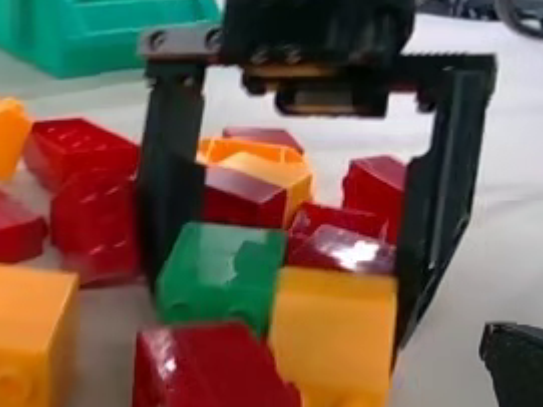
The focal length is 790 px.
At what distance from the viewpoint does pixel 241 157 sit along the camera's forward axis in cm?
32.5

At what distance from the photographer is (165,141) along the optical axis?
26.3 cm

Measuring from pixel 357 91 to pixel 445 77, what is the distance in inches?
1.01

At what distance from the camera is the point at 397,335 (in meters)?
0.23

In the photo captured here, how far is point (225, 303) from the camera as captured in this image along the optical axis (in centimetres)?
22.7

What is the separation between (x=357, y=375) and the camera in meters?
0.21

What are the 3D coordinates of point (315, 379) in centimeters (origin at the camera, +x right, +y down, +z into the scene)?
(1.2, 4.8, 21.5)

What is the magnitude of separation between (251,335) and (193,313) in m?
0.03

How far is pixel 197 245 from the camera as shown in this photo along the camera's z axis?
246mm

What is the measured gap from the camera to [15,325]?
19.1 cm

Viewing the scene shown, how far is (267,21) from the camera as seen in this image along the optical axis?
21.8cm

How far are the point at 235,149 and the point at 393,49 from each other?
0.379 feet

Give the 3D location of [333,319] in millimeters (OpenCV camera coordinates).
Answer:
(16, 31, 214)

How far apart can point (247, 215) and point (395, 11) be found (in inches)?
3.62

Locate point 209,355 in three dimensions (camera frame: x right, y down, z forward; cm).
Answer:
(-1.6, 3.8, 19.5)

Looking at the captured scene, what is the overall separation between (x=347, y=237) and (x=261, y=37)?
3.01 inches

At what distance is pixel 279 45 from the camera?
21.9 cm

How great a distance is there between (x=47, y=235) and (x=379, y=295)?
130 millimetres
